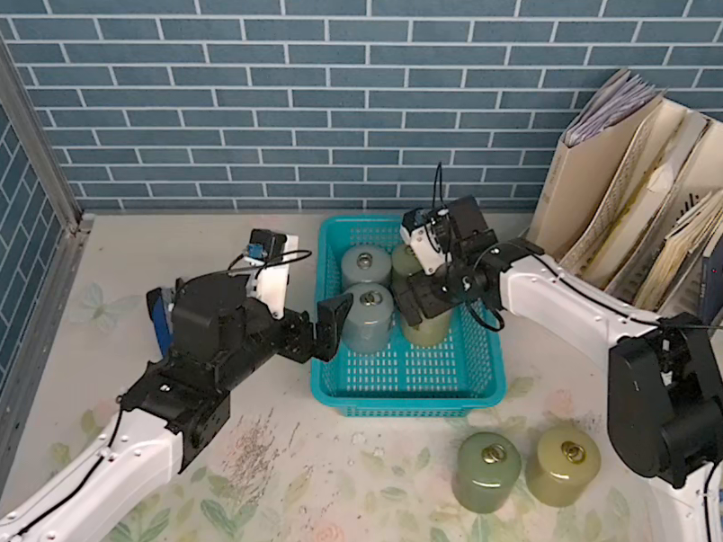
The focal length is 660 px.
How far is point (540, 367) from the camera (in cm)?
102.3
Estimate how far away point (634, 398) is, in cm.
56.4
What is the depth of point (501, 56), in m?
1.029
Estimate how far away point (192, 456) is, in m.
0.603
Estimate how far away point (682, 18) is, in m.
0.982
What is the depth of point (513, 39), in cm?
100.9
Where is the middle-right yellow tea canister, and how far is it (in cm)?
(432, 330), 102.7 cm
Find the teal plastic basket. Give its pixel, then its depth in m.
(334, 236), 1.087 m
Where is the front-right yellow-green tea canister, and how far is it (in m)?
(562, 466), 0.839 m
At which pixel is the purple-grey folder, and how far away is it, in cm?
(627, 92), 99.1 cm
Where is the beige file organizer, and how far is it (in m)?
(686, 212), 0.941 m
